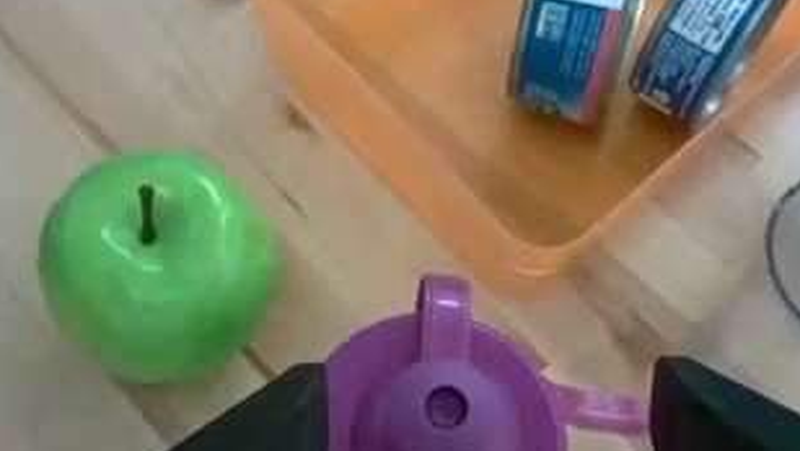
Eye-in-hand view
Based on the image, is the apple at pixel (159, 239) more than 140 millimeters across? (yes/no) no
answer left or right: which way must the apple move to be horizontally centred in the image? right
